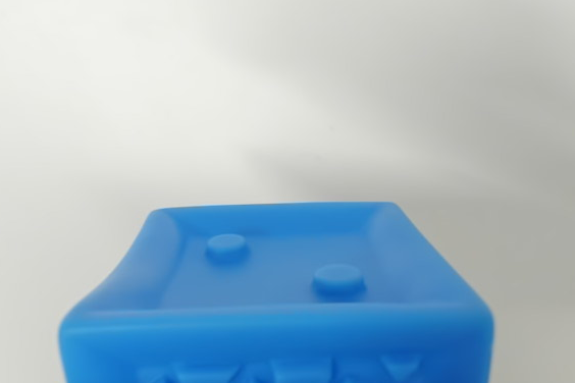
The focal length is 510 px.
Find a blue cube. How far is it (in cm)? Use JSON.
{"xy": [256, 332], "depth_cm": 6.8}
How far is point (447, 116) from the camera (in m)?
0.18
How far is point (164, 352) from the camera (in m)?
0.07
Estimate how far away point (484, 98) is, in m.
0.18
